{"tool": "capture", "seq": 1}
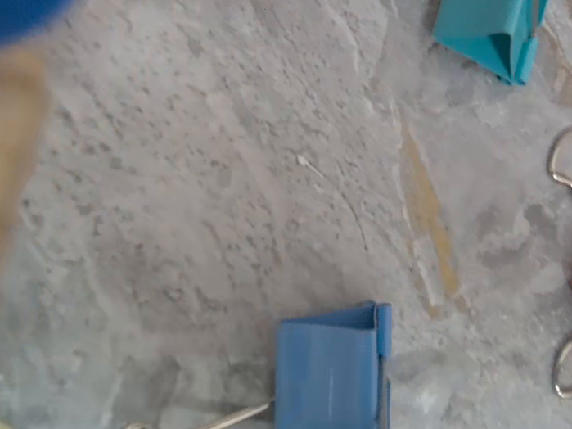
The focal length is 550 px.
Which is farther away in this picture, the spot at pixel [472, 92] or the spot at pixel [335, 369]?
spot at pixel [472, 92]
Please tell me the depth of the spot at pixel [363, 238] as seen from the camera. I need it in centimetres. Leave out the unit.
14.8
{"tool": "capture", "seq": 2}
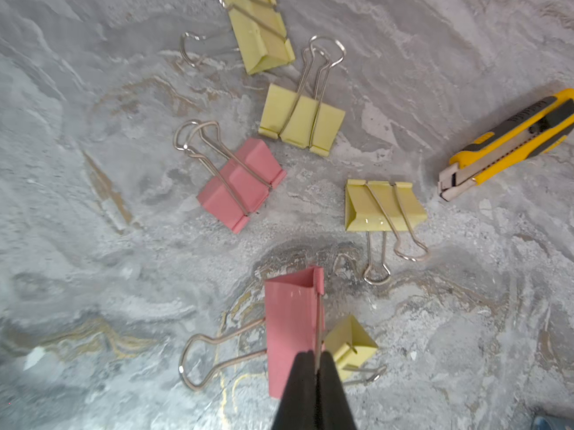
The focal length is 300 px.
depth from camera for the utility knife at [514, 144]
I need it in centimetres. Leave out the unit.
21.3
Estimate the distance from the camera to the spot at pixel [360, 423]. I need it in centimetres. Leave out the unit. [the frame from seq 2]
6.6
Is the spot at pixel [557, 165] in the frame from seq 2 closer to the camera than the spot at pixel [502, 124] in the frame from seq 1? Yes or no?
No
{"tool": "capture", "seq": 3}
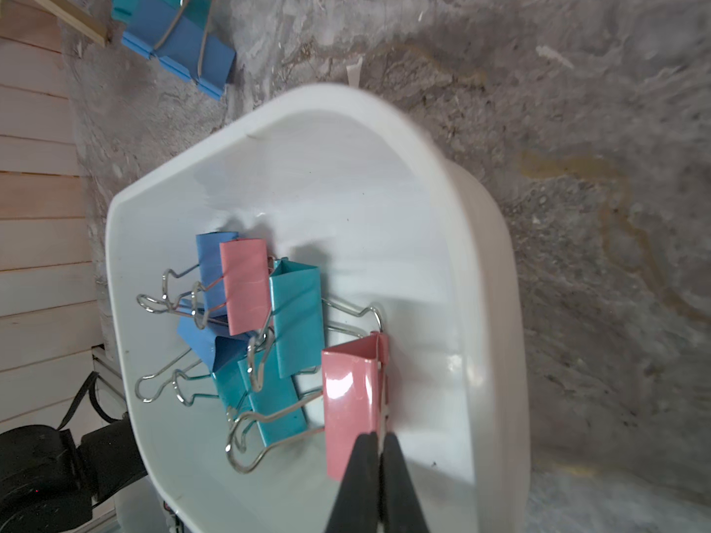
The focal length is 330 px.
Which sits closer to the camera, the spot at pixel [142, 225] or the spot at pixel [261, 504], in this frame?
spot at pixel [261, 504]
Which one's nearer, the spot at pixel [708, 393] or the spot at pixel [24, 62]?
spot at pixel [708, 393]
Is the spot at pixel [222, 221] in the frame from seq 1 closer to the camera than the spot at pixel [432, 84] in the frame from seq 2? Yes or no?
Yes
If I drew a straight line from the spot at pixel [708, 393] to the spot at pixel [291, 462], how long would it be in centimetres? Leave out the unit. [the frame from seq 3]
18.8
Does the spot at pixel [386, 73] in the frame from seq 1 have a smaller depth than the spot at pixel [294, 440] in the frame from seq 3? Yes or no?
Yes
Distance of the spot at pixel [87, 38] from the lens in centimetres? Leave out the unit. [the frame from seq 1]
12.9
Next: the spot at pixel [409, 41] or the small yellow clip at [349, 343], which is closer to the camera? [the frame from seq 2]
small yellow clip at [349, 343]
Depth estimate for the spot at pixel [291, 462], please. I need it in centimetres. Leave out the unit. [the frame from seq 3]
19.5
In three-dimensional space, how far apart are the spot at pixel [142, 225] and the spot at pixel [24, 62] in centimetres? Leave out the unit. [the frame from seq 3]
57.3
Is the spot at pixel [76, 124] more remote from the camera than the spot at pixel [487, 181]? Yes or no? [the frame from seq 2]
No
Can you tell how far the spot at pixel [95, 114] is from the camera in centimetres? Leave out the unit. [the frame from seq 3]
43.0
